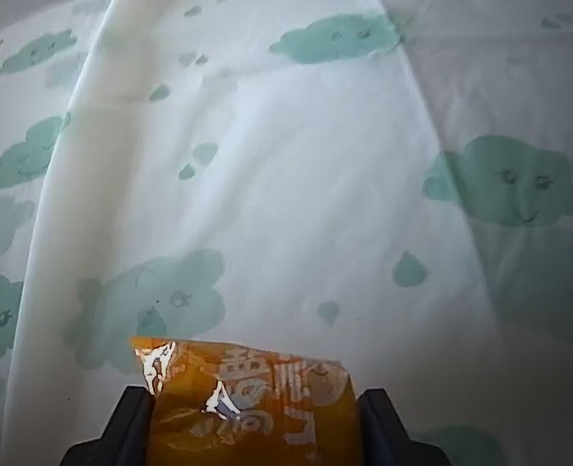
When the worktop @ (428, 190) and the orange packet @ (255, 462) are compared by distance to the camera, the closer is the orange packet.
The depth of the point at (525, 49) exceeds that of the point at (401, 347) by 7 cm.
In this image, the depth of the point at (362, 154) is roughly 19 cm.
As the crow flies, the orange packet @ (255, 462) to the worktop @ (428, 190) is 12 cm.
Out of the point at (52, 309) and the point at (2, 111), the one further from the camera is the point at (2, 111).
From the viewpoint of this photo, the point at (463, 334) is 14 cm away.
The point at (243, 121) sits 20 cm from the camera.
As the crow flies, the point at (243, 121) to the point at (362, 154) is 5 cm.
